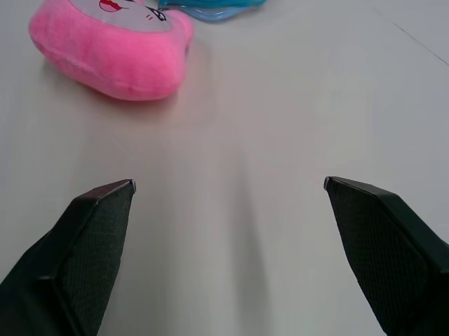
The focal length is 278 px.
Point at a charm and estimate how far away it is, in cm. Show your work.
Position in the image: (112, 48)
Edge pixels: (29, 27), (184, 61)
Apparent span = √((184 − 29)² + (61 − 27)²) = 159 px
Actual span ≈ 9.6 cm
Distance from the camera = focal length × actual span ÷ apparent span = 278 × 9.6 ÷ 159 = 16.8 cm
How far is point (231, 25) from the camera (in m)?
0.259
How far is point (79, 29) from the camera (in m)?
0.160
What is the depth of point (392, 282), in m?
0.065
